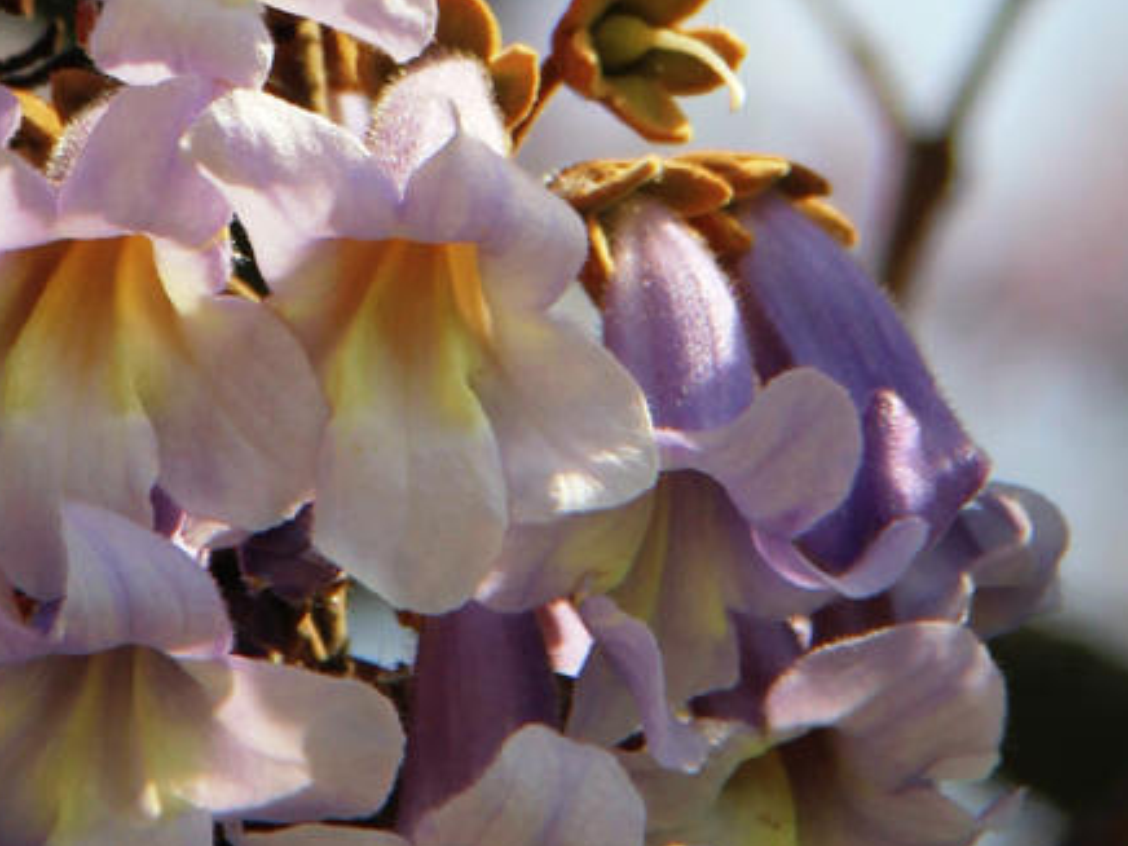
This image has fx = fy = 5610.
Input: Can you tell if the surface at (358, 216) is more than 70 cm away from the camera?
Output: no
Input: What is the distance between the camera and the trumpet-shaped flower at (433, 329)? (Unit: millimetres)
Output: Approximately 497 mm.
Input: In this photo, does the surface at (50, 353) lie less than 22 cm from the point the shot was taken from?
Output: no
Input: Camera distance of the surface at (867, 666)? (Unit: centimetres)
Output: Somewhere near 52.1 cm.
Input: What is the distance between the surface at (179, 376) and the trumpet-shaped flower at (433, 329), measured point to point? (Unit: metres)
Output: Best guess: 0.023 m.
